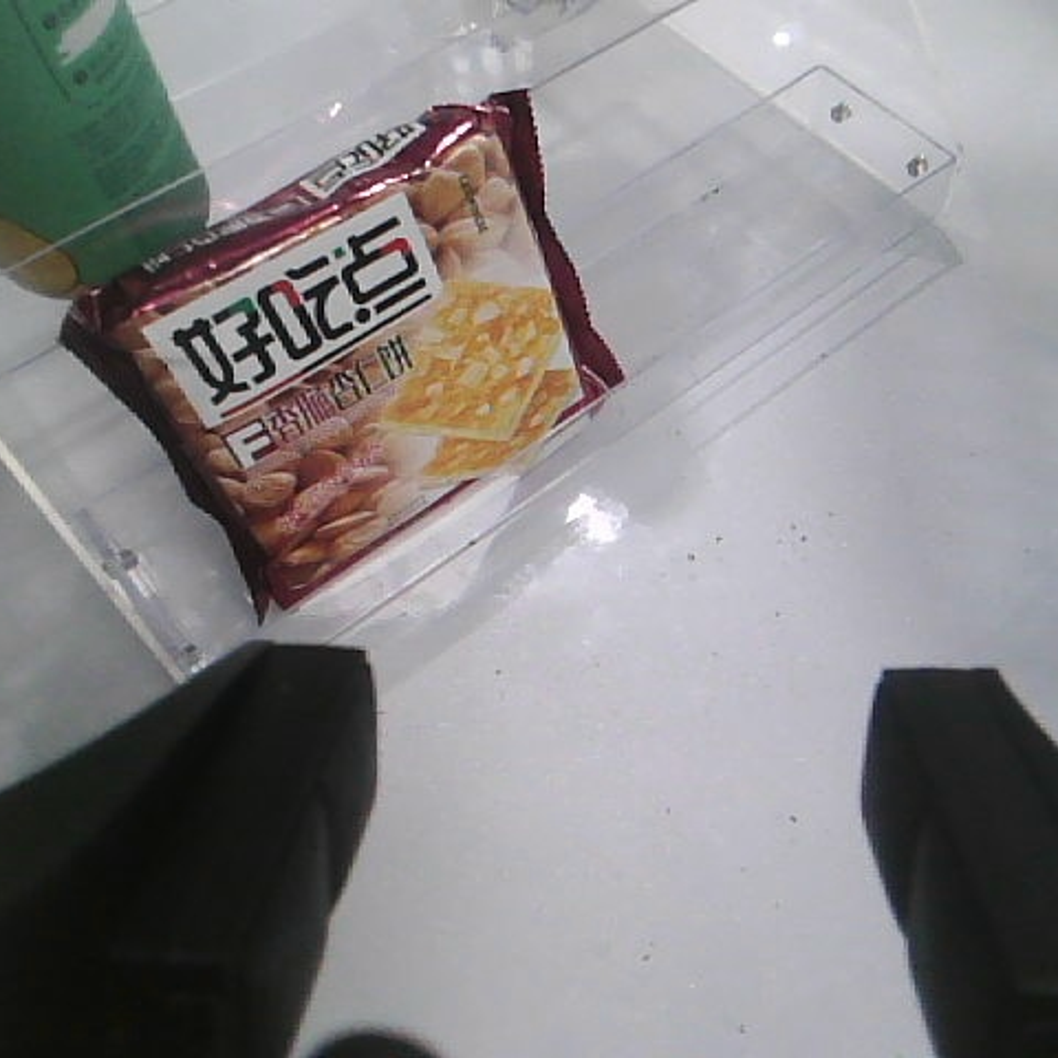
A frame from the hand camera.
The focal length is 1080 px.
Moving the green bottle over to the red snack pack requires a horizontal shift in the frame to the right.
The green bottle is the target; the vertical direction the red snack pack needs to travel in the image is up.
